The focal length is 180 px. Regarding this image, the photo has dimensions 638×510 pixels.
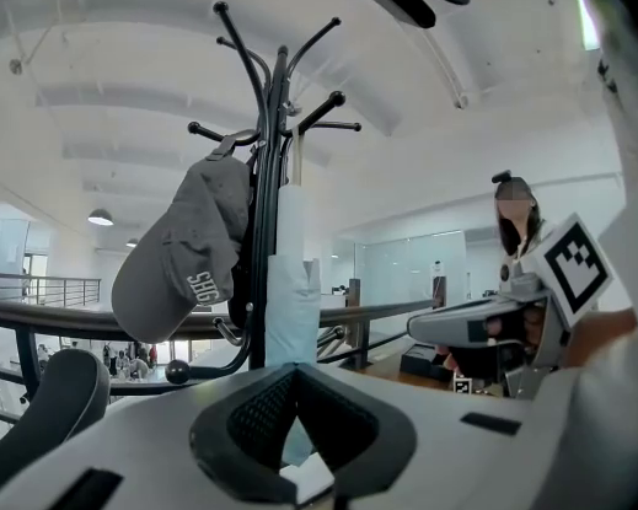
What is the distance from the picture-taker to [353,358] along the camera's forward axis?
36.99 inches

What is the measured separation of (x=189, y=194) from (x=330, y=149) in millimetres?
3707

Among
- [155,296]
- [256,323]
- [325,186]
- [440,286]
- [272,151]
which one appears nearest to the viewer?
[155,296]

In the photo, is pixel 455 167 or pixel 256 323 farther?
pixel 455 167

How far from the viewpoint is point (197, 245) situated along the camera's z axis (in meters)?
0.159

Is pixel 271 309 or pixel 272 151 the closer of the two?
pixel 271 309

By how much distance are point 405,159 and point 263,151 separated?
3178mm

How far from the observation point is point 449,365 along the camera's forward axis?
164mm

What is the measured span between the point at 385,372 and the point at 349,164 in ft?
11.677

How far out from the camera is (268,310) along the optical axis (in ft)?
0.601

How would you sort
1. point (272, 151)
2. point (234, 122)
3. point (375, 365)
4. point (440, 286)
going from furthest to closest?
point (234, 122)
point (440, 286)
point (375, 365)
point (272, 151)

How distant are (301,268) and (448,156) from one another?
316.2cm

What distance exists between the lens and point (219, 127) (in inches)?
101.95

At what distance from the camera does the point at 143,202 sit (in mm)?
3391

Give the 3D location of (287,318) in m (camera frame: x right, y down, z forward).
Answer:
(-0.030, 0.062, 0.170)

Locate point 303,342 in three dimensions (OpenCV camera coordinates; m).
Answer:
(-0.014, 0.085, 0.168)

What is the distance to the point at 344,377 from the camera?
79 millimetres

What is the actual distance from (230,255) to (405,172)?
10.578 feet

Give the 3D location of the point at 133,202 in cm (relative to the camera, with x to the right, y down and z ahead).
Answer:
(-450.3, -143.2, 321.4)

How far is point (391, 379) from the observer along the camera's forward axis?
703mm

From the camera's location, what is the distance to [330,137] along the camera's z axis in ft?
9.874

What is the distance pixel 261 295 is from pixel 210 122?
3614mm
